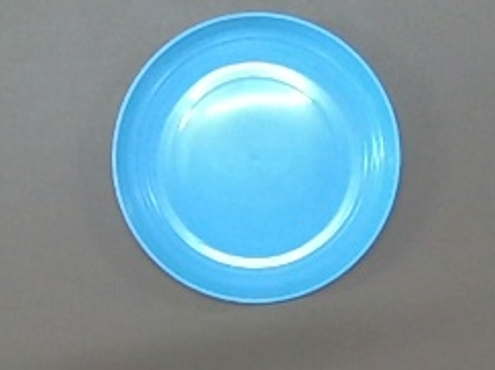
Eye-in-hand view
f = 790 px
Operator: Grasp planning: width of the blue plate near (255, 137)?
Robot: 7.8 in
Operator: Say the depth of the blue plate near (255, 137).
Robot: 21.9 in
